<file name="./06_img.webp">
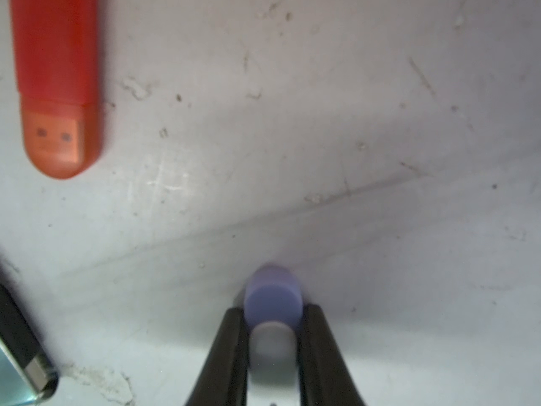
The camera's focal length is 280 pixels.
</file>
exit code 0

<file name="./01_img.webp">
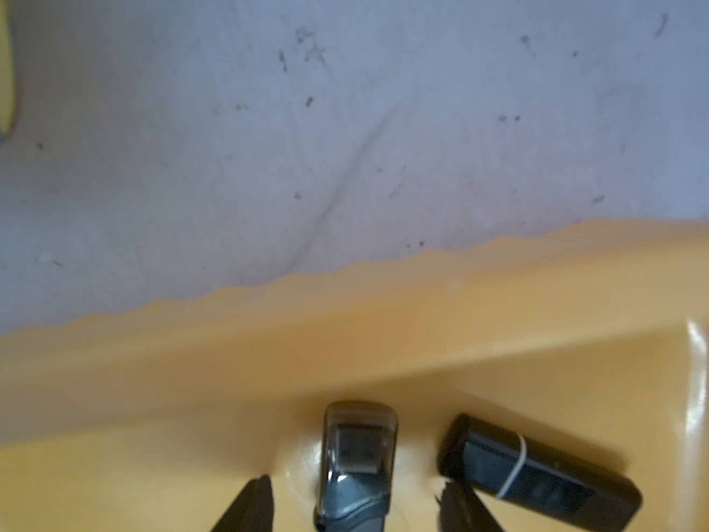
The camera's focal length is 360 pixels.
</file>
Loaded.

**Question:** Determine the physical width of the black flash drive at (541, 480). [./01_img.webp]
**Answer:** Around 1.7 cm, I'd say.

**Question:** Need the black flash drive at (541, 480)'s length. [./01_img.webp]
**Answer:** close to 5.6 cm

